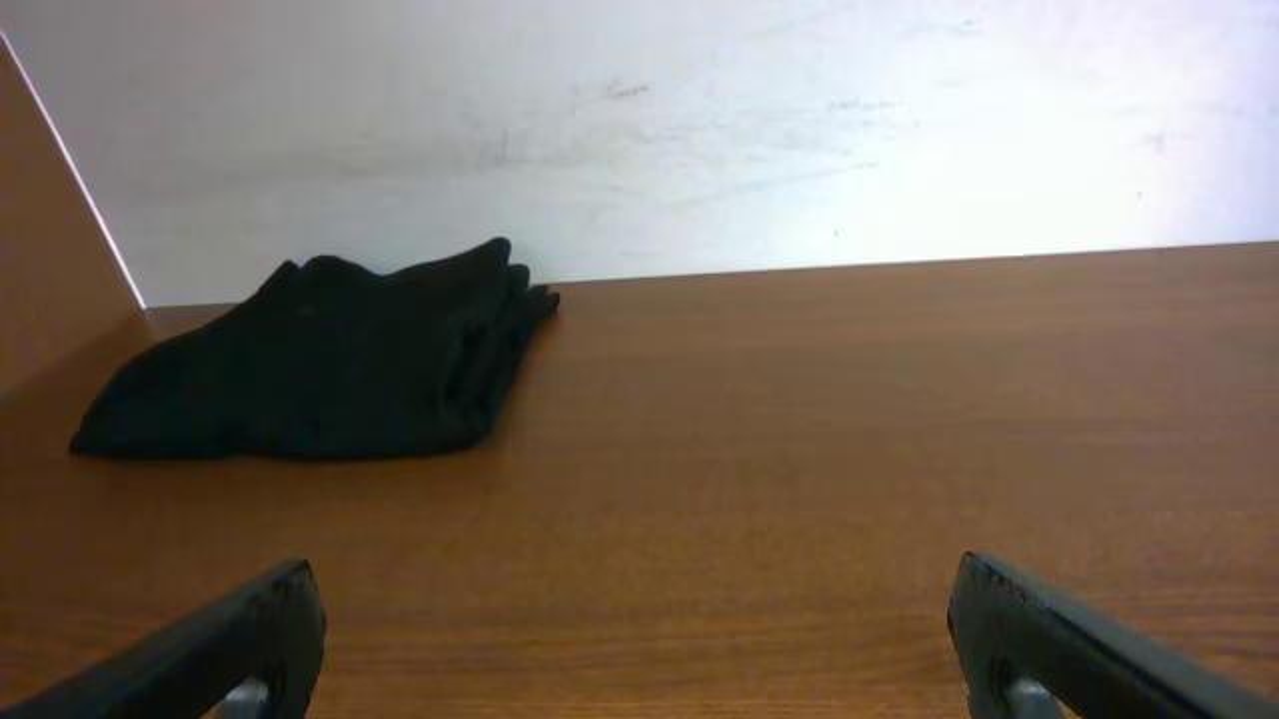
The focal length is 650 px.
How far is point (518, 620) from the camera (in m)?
0.299
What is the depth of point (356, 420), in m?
0.419
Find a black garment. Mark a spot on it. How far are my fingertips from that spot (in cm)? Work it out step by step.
Where the fingertips would meet: at (636, 590), depth ≈ 9.5 cm
Black garment: at (356, 366), depth ≈ 46.0 cm
Forward = object depth - fingertip depth = 46.0 - 9.5 = 36.5 cm
Right of the fingertips ≈ -20.2 cm
Down from the fingertips ≈ -3.0 cm
Straight-line distance = sqrt(forward^2 + right^2 + down^2) = sqrt(36.5^2 + (-20.2)^2 + (-3.0)^2) = 41.8 cm
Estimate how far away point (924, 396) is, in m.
0.425
